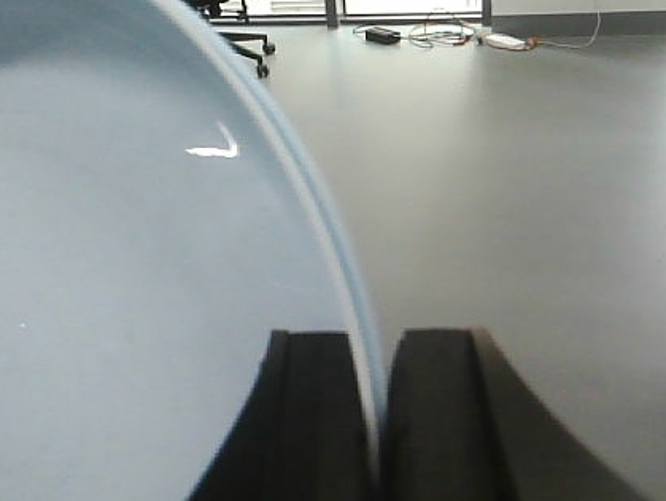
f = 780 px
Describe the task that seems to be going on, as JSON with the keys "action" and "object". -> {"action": "holding by the rim", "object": "pale bluish-white dish"}
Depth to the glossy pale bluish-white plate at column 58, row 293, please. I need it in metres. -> 0.16 m
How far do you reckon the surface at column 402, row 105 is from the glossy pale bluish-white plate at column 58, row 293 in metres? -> 2.98 m
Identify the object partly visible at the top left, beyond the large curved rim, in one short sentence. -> It is the black wheeled base of an office chair.
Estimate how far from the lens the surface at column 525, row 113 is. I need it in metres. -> 2.87 m
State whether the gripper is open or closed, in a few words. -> Nearly closed, gripping a rim
